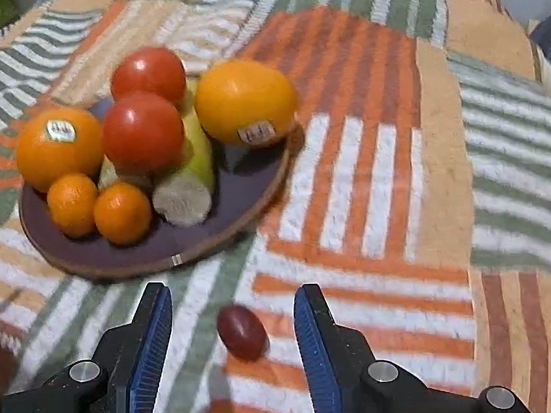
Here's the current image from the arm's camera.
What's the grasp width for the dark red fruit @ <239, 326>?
19 millimeters.
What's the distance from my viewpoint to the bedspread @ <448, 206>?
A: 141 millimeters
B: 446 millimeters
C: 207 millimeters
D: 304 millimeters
C
